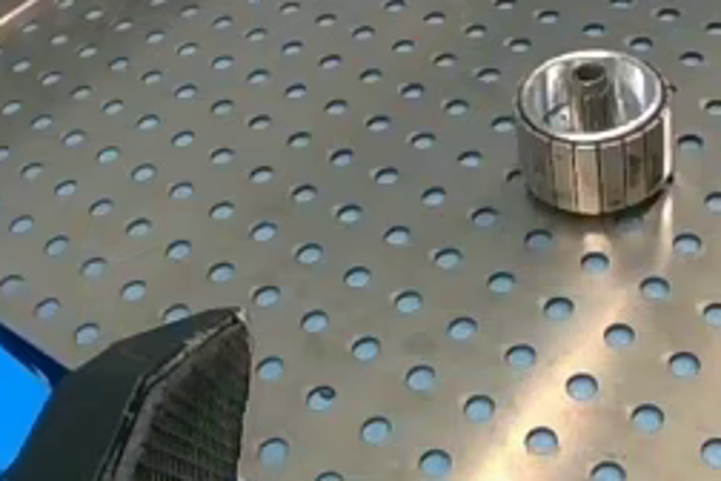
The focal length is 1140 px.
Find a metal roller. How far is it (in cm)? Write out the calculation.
Pixel: (593, 107)
Opposite edges: (593, 50), (593, 213)
Span in the image = 213 − 50 = 163 px
Physical span ≈ 4.1 cm
Depth = focal length × physical span ÷ span in the image = 1140 × 4.1 ÷ 163 = 28.7 cm
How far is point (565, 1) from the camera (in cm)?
34.3
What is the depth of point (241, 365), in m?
0.108
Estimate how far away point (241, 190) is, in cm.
30.2
